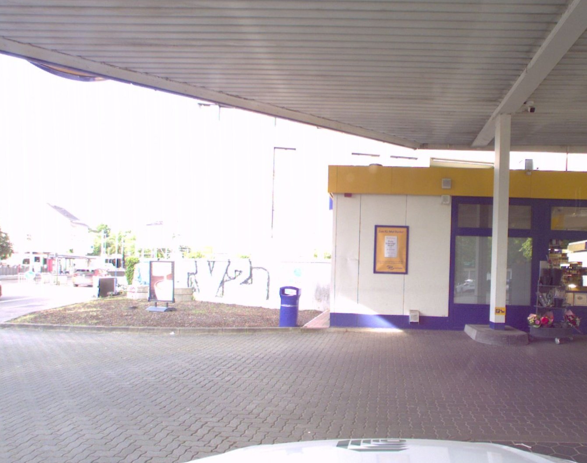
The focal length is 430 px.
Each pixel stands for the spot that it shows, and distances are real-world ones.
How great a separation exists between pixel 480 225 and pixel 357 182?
2.87 meters

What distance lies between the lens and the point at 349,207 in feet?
30.9

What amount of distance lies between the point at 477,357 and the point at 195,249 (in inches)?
1424

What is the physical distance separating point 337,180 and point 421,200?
189 cm

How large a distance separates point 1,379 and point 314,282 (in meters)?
9.02

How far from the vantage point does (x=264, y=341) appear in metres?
8.43

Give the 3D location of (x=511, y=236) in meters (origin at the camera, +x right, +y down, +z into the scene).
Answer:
(4.76, 0.07, 8.64)

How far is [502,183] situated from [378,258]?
2960 mm

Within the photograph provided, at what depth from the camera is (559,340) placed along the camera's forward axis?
734 cm

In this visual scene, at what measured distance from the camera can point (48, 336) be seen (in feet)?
34.5

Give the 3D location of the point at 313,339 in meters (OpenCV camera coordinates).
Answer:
(0.43, 2.11, 8.36)

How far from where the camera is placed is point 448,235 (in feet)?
29.3

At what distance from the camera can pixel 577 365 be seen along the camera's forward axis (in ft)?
18.6

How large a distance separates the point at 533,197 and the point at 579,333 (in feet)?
10.0

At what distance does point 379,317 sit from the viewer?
9067mm

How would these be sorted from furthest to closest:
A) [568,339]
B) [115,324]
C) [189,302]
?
[189,302] > [115,324] > [568,339]

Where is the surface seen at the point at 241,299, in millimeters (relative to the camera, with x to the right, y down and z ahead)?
(-1891, 2674, 17152)

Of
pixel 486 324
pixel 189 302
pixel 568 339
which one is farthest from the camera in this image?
pixel 189 302

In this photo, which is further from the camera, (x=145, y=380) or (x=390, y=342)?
(x=390, y=342)

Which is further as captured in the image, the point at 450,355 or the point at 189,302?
the point at 189,302

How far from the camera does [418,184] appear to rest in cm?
907

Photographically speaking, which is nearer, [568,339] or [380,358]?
[380,358]

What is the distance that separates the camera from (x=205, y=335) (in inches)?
378
